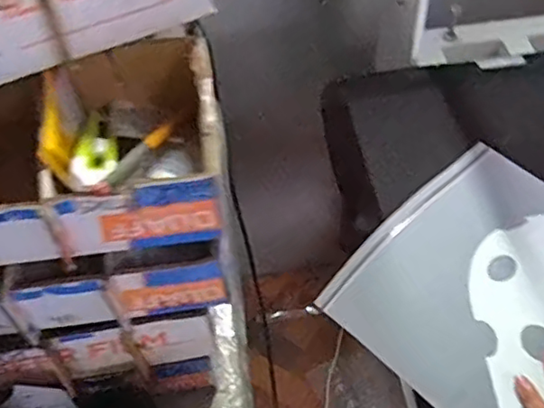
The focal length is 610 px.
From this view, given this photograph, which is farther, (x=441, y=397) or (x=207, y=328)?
(x=207, y=328)

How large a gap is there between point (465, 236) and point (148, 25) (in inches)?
13.88

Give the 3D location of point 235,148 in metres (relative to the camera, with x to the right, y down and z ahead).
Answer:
(-0.084, -0.130, 1.555)

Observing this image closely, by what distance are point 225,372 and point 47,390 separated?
192 mm

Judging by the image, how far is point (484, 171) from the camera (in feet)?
2.183

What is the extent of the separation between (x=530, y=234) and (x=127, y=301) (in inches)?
15.89

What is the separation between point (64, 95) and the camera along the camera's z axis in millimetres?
527

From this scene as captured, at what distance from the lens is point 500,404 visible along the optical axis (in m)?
0.510

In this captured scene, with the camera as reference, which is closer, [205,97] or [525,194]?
[205,97]

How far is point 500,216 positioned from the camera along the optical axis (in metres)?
0.632

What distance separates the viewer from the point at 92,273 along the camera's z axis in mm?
505

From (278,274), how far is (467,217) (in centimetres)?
108.3

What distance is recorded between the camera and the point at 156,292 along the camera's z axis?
1.744ft

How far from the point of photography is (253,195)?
1.643m

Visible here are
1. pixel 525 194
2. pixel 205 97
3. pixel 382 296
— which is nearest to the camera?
pixel 205 97

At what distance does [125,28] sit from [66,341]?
277 millimetres

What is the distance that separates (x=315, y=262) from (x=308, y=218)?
0.408 ft

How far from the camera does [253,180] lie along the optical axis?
5.337 ft

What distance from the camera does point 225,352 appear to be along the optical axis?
70.9cm

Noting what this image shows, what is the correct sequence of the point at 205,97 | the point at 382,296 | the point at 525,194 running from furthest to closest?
1. the point at 525,194
2. the point at 382,296
3. the point at 205,97

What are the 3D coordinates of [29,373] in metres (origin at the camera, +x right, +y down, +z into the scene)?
(-0.227, 0.161, 0.584)

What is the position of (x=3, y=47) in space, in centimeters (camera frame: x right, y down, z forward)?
(-18.8, -10.8, 47.0)

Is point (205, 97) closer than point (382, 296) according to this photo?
Yes
